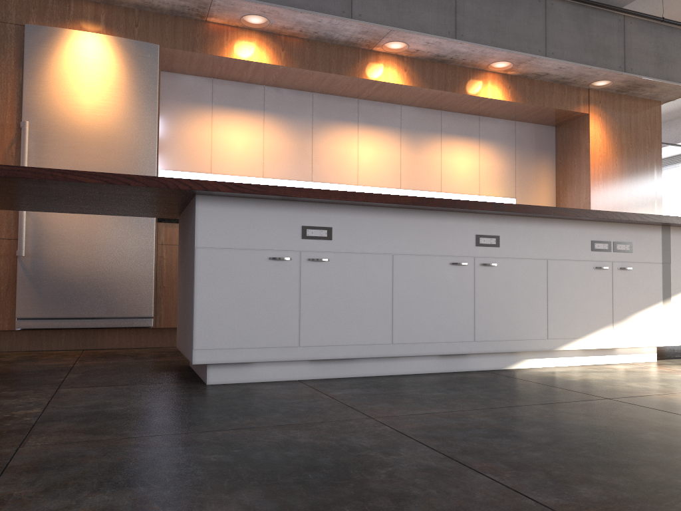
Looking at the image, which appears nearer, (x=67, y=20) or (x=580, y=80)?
(x=67, y=20)

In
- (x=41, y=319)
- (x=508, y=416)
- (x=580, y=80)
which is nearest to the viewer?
(x=508, y=416)

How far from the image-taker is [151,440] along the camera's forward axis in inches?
69.6

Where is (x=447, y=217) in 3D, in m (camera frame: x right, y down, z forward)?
(0.46, -0.29, 3.32)

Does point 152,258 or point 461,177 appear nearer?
point 152,258

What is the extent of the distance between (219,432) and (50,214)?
327 cm

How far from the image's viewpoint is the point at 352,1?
4.91 m

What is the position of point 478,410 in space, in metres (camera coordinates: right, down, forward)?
(0.43, 0.54, 2.25)

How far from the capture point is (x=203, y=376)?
2974mm

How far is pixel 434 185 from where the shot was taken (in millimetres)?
6335

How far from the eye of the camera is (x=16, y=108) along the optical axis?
4.38 m

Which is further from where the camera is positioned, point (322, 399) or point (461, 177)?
point (461, 177)

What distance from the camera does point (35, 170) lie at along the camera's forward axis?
8.02ft

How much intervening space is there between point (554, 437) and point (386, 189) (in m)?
4.57

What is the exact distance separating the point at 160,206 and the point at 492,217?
6.13 ft

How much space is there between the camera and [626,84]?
6.37 metres

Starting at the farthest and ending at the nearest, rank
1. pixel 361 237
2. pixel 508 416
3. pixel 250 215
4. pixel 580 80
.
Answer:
pixel 580 80
pixel 361 237
pixel 250 215
pixel 508 416

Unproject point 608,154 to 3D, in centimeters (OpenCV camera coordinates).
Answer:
(270, -127, 656)

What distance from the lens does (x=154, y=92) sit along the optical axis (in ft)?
15.5

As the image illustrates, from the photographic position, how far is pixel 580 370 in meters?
3.45

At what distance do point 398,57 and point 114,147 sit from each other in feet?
8.91

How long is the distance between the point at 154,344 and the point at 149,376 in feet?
5.63

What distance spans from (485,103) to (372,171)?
1.39 metres
